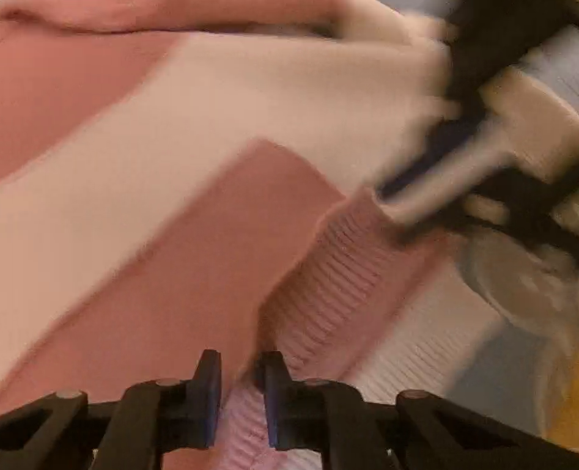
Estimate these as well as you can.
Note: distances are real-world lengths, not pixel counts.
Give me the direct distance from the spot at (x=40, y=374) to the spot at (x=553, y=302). 0.228m
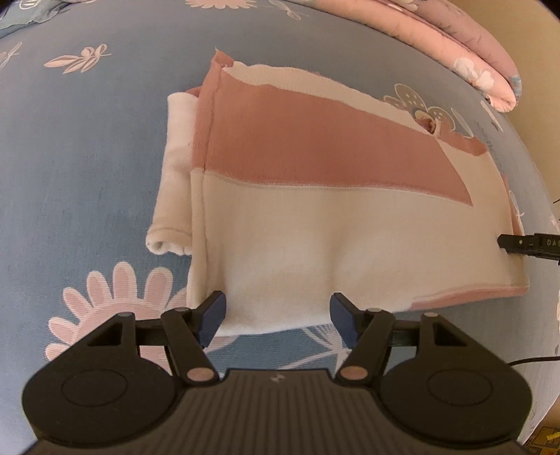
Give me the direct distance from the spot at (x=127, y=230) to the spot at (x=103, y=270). 0.034m
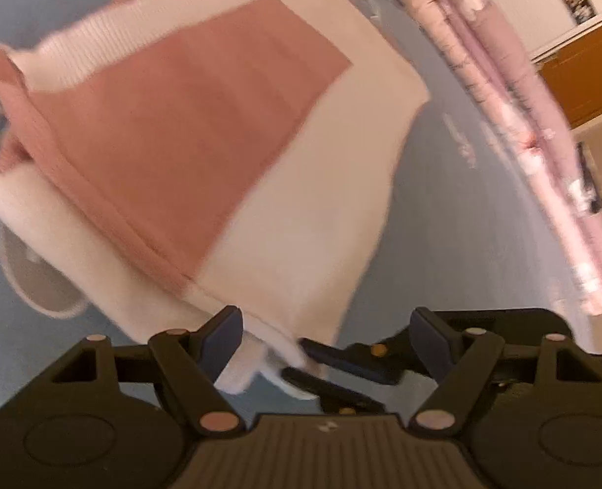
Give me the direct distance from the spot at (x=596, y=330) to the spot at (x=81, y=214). 2.381m
